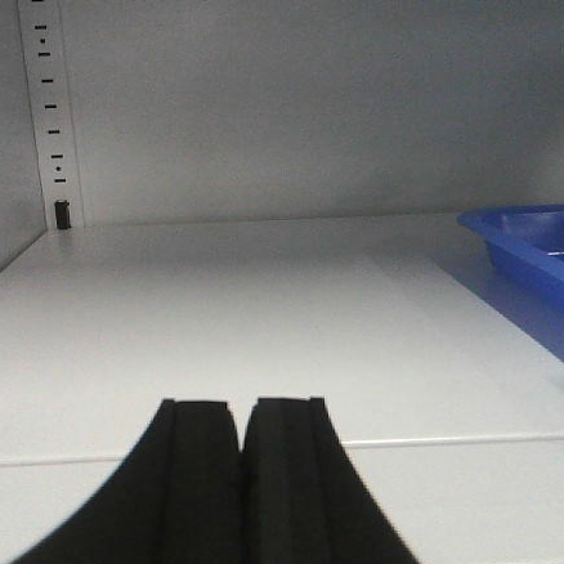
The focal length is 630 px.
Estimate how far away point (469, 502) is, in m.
0.186
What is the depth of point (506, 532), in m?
0.173
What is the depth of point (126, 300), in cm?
36.6
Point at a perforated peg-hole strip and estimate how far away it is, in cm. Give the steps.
Location: (52, 116)
Edge pixels: (32, 115), (69, 111)
Apparent size = √((69 - 32)² + (115 - 111)²) = 37 px
Physical size ≈ 3.0 cm
Depth = focal length · physical size / apparent size = 630 · 3.0 / 37 = 51.1 cm
